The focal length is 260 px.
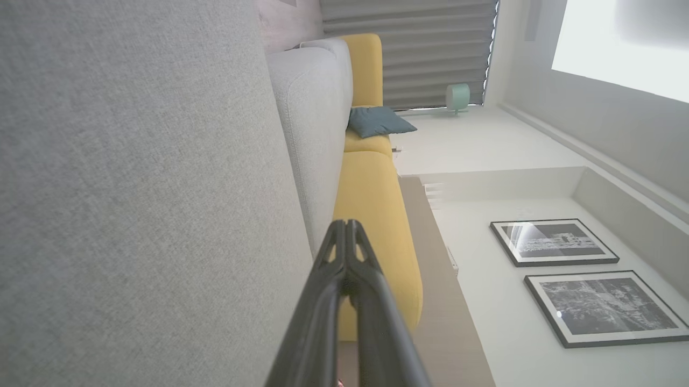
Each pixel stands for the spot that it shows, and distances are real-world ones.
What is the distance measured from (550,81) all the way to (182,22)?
11.395 ft

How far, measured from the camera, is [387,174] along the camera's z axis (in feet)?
4.793

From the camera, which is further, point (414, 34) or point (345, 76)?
point (414, 34)

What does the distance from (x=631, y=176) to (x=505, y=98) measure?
213.5cm

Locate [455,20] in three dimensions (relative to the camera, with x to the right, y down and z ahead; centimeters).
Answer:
(131.0, -220.3, 304.2)

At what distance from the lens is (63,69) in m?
0.109

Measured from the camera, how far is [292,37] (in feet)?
5.953

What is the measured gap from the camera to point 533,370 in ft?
3.539

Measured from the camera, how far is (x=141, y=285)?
0.479 ft

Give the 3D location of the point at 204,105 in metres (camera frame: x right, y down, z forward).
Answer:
(-0.110, -0.079, 0.205)

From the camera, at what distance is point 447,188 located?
2.089 metres

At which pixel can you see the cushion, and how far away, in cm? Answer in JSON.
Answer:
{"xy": [135, 188], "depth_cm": 14.3}

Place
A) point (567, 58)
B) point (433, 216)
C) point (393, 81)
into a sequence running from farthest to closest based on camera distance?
point (393, 81) > point (567, 58) > point (433, 216)

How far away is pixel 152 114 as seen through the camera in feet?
0.510

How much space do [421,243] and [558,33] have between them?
273.8cm

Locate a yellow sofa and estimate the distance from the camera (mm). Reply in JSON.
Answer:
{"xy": [371, 204], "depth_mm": 1182}

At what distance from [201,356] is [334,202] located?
2.718 feet

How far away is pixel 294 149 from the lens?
61.2cm

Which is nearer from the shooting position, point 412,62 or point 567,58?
point 567,58

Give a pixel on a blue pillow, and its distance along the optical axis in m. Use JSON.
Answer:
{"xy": [377, 121], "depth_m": 1.927}
